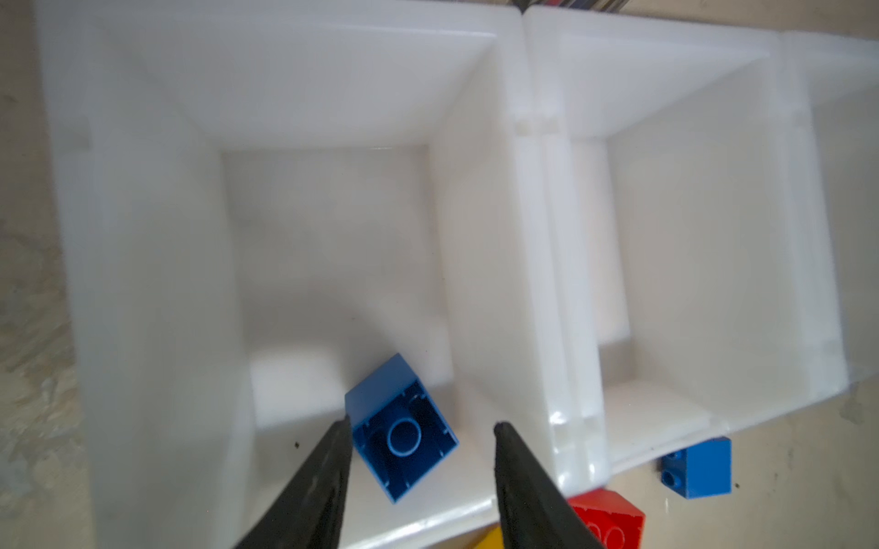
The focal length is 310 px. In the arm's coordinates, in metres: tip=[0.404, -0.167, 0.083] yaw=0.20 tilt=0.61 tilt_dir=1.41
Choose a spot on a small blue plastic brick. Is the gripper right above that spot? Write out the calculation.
Small blue plastic brick: at (404, 437)
Spot straight below the gripper: (405, 413)
Error right in the picture ≈ 0.000 m
Error up in the picture ≈ -0.009 m
Picture right, in the arm's axes = (cos(yaw), sin(yaw)) = (cos(0.20), sin(0.20)) = (0.980, 0.199)
Picture up, in the arm's axes = (-sin(yaw), cos(yaw)) = (-0.199, 0.980)
Move = error right × picture right + error up × picture up = 0.000 × (0.980, 0.199) + (-0.009) × (-0.199, 0.980) = (0.002, -0.009) m
Target = tip + move = (0.404, -0.167) + (0.002, -0.009) = (0.406, -0.176) m
Length of the move = √(0.002² + (-0.009)²) = 0.009 m
Lined up (within 0.02 m)? 0.009 < 0.02, so yes
